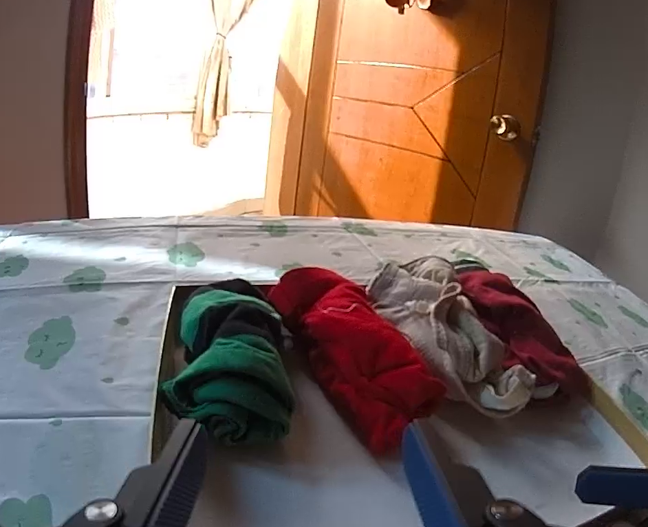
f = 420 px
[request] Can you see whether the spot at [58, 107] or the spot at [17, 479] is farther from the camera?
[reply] The spot at [58, 107].
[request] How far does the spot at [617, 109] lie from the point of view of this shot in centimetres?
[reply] 78.8 centimeters.
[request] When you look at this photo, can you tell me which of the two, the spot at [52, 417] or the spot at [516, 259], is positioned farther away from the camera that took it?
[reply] The spot at [516, 259].
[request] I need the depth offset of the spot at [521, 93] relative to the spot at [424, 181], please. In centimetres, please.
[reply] -24.4 centimeters.
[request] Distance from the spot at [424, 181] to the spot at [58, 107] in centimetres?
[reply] 99.5 centimeters.
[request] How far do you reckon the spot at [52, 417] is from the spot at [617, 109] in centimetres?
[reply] 115.6 centimeters.
